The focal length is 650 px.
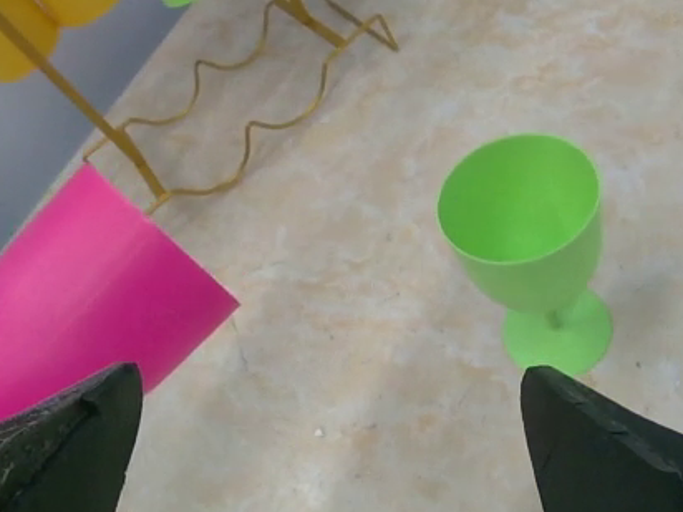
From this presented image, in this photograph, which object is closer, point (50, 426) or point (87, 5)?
point (50, 426)

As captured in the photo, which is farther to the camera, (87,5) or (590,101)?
(87,5)

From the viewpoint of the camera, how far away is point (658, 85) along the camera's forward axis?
0.54 metres

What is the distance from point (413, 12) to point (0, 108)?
0.51m

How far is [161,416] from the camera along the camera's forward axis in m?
0.56

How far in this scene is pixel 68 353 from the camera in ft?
0.75

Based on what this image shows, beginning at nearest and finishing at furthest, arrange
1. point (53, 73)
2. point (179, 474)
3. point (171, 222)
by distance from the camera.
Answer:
point (179, 474)
point (53, 73)
point (171, 222)

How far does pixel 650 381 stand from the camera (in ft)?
1.37

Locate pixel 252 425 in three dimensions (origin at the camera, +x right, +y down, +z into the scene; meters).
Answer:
(-0.071, 0.136, 0.519)

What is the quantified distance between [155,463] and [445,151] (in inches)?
14.52

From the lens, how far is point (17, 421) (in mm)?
105

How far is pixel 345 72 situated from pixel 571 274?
1.428 feet

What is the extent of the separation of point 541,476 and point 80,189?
18.8cm

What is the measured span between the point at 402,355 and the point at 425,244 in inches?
3.95

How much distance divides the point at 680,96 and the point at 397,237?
25.4 centimetres

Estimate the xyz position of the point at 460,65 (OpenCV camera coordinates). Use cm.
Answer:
(11.5, -18.5, 63.8)

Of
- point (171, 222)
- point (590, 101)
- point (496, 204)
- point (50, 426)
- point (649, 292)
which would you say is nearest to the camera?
point (50, 426)

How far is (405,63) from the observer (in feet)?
2.19

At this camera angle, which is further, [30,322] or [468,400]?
[468,400]

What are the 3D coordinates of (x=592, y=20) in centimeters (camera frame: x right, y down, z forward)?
(23.1, -21.6, 60.2)

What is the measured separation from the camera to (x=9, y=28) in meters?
0.56

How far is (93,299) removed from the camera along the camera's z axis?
228 mm

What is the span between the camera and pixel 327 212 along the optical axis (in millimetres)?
605
